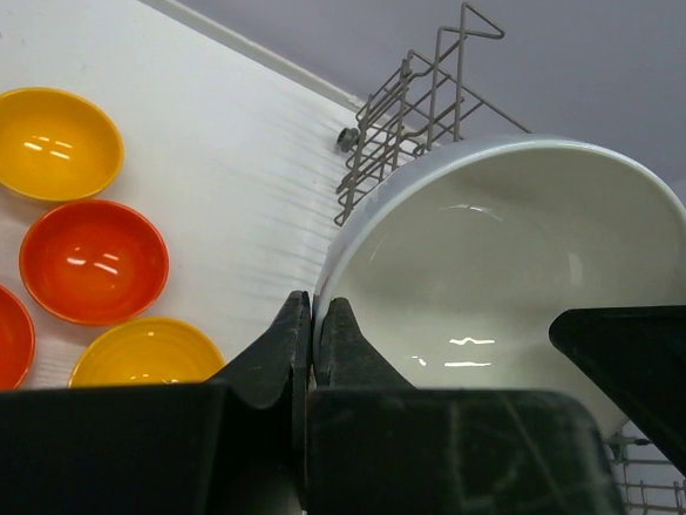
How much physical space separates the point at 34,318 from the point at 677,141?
88.0cm

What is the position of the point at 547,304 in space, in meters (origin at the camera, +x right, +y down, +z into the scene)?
(0.077, 0.018, 0.173)

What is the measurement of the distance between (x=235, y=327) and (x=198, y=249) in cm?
9.1

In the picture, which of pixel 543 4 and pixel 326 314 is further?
pixel 543 4

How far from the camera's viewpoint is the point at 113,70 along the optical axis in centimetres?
49.9

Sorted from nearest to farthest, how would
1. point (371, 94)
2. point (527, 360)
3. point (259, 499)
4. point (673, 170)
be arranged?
point (259, 499) < point (527, 360) < point (371, 94) < point (673, 170)

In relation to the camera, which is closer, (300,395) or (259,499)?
(259,499)

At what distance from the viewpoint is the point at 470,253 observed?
0.17 meters

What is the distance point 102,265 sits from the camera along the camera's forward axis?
1.320ft

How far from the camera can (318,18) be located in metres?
0.59

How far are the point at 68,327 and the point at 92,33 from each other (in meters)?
0.33

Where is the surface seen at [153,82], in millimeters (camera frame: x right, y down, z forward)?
(-217, -200, 520)

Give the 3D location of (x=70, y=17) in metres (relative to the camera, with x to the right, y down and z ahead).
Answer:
(-0.298, -0.263, 0.496)

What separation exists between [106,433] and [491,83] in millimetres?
711

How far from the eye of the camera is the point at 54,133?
1.359 feet

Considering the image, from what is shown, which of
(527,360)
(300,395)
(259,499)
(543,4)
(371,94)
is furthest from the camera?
(371,94)

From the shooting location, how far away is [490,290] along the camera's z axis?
0.572 ft

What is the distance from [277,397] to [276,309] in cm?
43.8

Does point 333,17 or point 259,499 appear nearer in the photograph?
point 259,499

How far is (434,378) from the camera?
0.570 feet

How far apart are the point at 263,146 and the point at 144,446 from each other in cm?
56.7

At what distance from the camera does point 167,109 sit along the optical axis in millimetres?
518

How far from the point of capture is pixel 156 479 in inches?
1.26
